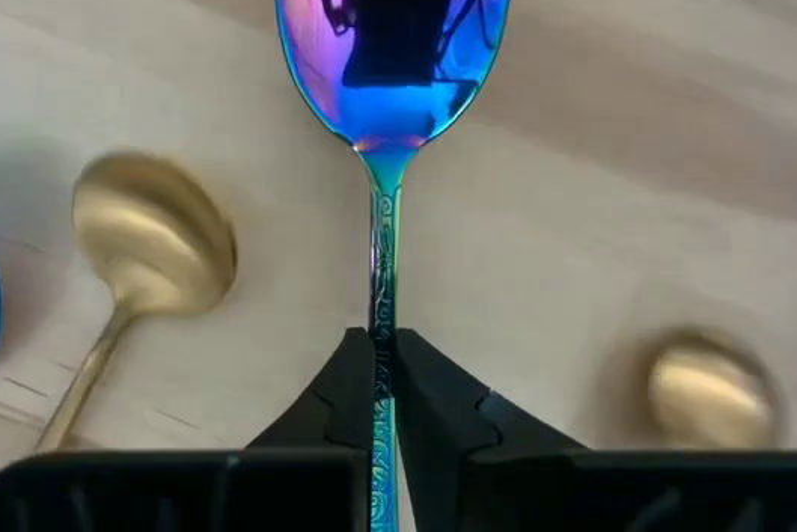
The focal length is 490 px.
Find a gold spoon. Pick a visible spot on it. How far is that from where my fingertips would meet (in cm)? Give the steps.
Where the fingertips would meet: pixel (391, 345), depth ≈ 10.9 cm
Gold spoon: pixel (710, 389), depth ≈ 12.4 cm
Forward = object depth - fingertip depth = 12.4 - 10.9 = 1.5 cm
Right of the fingertips ≈ 8.3 cm
Down from the fingertips ≈ 1.4 cm
Total distance = sqrt(forward^2 + right^2 + down^2) = sqrt(1.5^2 + 8.3^2 + 1.4^2) = 8.5 cm
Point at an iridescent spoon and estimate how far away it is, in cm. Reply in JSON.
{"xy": [392, 48], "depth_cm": 8.9}
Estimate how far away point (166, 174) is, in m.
0.097
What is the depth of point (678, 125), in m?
0.117
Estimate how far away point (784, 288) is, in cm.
12.2
